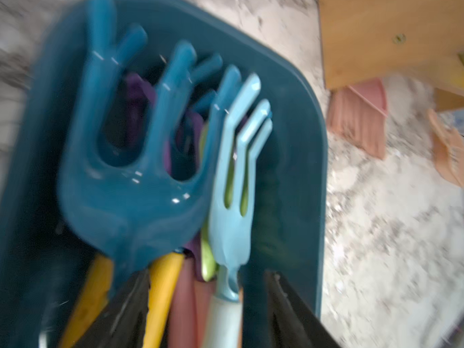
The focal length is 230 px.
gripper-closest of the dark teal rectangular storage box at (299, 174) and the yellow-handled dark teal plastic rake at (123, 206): The yellow-handled dark teal plastic rake.
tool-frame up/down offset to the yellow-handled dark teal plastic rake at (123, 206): Up by 0.023 m.
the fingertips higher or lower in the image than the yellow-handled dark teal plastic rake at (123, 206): Lower.
